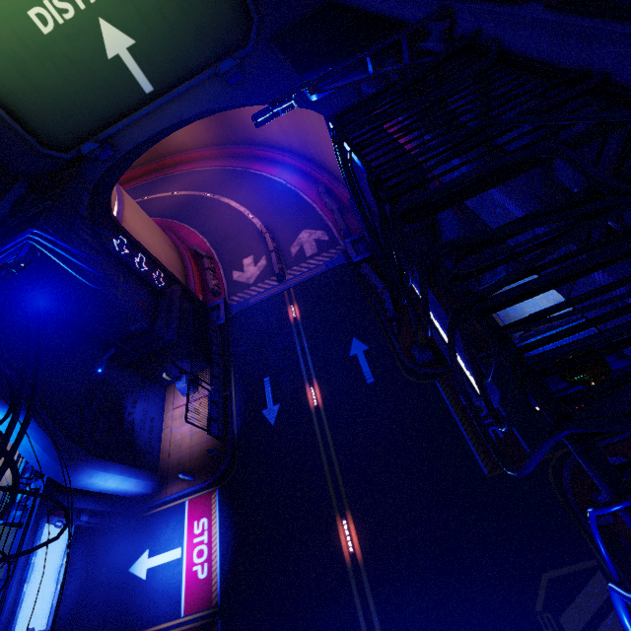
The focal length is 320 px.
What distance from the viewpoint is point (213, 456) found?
651 inches

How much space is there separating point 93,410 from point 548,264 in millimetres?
18607

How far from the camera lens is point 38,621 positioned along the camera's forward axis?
11.5 m

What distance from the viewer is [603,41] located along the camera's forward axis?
2777 mm

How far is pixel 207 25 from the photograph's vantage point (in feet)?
28.4

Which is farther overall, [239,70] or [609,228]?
[239,70]

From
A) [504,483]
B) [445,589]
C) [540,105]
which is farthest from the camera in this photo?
[504,483]

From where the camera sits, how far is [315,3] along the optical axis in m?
9.30

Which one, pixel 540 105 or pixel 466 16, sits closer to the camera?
pixel 540 105

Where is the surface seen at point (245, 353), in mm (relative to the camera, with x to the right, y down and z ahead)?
(-4497, 2421, 20125)

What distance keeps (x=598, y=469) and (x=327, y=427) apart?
1474 centimetres

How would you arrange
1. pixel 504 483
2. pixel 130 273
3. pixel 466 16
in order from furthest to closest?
pixel 130 273 > pixel 504 483 > pixel 466 16

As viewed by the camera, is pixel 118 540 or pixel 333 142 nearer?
pixel 333 142

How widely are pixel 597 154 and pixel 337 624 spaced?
15043 millimetres

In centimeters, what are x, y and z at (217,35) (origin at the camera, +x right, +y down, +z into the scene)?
(-275, -786, 884)

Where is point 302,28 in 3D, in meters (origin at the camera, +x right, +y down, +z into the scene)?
(-0.37, -8.05, 8.84)

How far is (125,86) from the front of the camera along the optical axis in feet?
30.2

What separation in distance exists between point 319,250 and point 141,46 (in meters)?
15.6

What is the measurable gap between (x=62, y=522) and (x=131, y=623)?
17.6 feet

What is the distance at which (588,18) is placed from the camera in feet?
9.60

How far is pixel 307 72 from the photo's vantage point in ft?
21.0

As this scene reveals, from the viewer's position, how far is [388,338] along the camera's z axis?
16.9m

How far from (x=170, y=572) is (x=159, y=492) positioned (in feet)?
11.9
